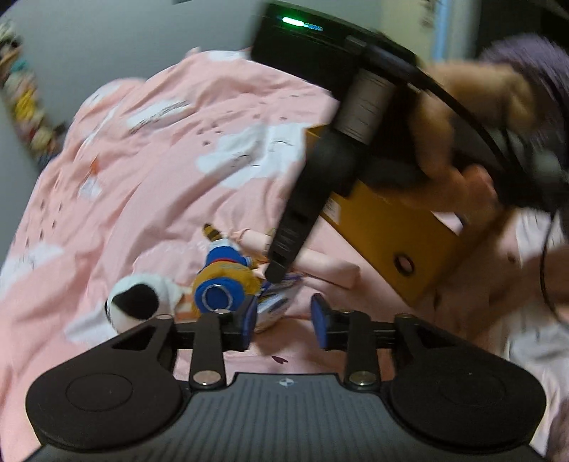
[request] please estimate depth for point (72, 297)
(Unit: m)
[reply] 0.279 meters or so.
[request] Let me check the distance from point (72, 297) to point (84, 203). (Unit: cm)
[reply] roughly 24.7 centimeters
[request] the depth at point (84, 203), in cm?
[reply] Point (84, 203) sits about 43.3 centimeters away.
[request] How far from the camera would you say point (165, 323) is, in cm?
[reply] 8.7 centimeters, roughly.
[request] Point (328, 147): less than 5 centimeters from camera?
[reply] No
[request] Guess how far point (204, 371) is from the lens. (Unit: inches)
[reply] It's 2.4 inches away.
